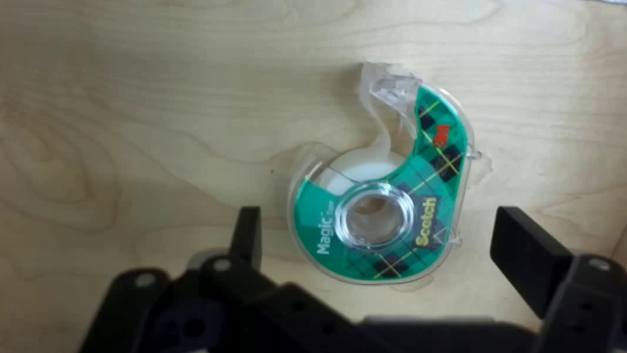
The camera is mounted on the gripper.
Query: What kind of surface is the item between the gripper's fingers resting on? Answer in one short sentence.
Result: It is resting on a light wooden surface.
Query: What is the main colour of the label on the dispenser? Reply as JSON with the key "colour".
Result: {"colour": "green"}
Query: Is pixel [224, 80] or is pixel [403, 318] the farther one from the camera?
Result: Pixel [403, 318]
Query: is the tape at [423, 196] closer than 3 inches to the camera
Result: No
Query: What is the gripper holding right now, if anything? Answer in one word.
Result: Nothing
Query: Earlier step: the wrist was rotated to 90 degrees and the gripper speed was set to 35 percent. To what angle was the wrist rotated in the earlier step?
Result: 90 degrees
